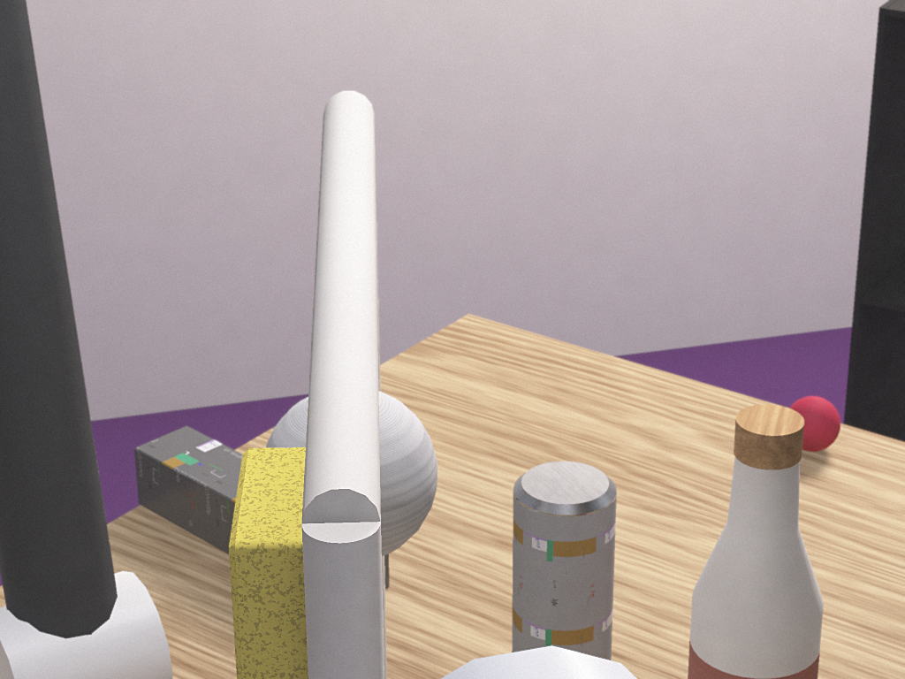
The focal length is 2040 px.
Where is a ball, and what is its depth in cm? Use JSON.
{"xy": [817, 423], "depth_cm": 133.6}
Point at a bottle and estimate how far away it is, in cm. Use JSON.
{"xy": [759, 564], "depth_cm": 91.1}
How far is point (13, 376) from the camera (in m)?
0.90
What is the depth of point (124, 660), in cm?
93.9
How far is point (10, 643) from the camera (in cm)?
92.2
